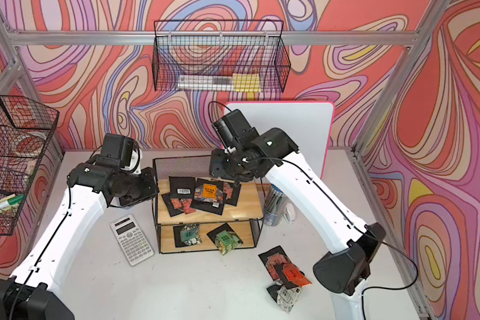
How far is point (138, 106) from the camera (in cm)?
112.2
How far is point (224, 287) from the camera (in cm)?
89.6
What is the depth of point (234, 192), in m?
0.891
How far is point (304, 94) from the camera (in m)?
1.085
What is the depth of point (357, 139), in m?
1.229
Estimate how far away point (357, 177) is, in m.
1.150
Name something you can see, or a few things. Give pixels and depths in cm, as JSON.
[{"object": "white scientific calculator", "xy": [130, 237], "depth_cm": 97.1}, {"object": "white strip box in basket", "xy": [186, 84], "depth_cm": 83.6}]
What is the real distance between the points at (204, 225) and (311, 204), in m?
0.512
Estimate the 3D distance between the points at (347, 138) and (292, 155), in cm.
82.3
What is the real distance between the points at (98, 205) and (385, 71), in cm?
100.1
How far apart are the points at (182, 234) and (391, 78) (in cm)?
84.1
